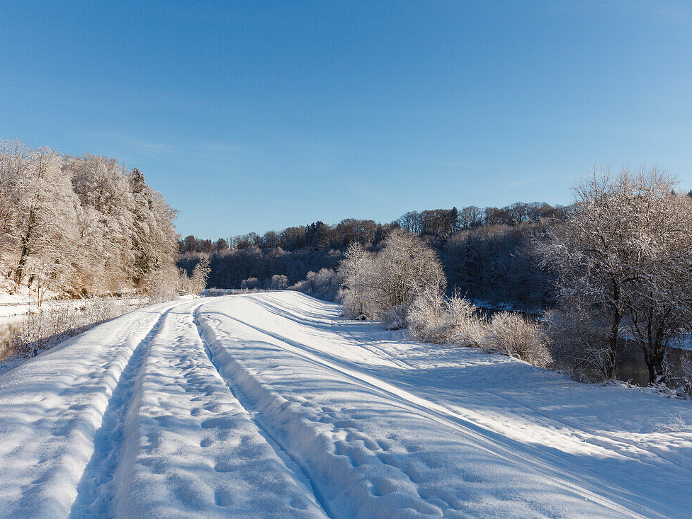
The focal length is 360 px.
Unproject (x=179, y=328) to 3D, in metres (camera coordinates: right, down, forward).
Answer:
(-6.24, 2.61, 13.55)

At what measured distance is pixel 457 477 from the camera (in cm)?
330

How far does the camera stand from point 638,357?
16252 mm

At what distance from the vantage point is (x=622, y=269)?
34.1ft

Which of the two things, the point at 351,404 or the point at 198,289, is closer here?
the point at 351,404

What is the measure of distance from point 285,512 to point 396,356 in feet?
44.7

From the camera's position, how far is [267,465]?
350 centimetres

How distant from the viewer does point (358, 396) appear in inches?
234

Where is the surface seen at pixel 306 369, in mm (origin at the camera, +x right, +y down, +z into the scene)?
(-853, 2357, 7786)

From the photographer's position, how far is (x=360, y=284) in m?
32.5

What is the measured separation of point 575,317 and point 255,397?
1075cm

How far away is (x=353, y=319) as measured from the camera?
1203 inches

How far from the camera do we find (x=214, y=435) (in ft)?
13.9

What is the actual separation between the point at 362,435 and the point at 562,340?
409 inches

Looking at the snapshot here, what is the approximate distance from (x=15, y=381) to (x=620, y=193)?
15085 mm

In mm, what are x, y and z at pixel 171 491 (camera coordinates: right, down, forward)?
(-1450, 1926, 2996)

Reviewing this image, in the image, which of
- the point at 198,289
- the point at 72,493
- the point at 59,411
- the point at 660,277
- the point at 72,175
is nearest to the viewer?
the point at 72,493

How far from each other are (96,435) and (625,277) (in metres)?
12.6

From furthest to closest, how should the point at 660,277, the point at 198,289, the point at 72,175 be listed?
the point at 198,289 → the point at 72,175 → the point at 660,277

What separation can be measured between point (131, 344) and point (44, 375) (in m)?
3.68

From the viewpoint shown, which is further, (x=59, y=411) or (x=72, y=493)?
(x=59, y=411)

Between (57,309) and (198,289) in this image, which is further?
(198,289)

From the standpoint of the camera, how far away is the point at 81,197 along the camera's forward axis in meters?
34.1
